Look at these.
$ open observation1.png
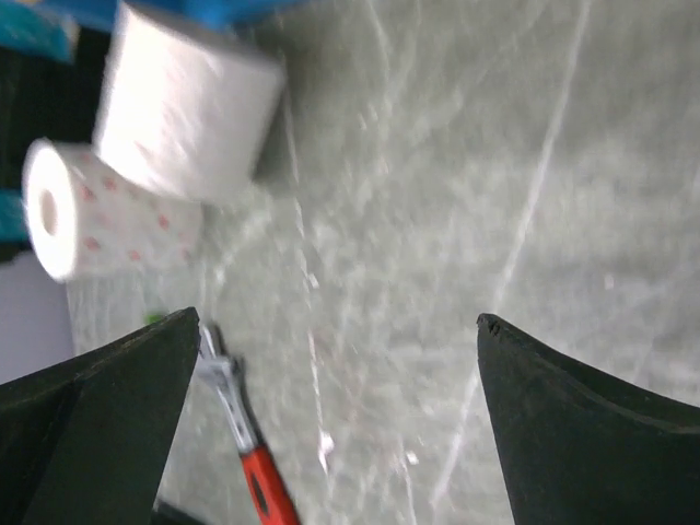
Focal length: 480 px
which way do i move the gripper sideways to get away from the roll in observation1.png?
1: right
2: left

1: right

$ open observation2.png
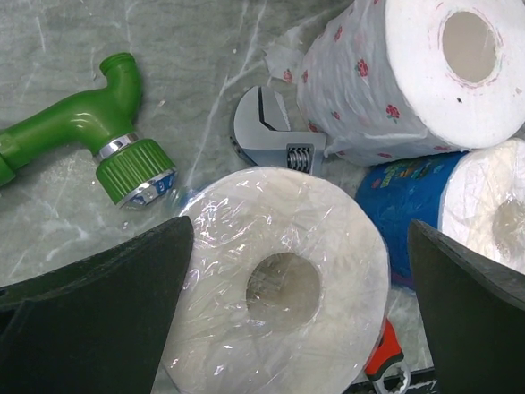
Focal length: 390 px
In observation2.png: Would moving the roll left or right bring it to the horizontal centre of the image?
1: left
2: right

1: left

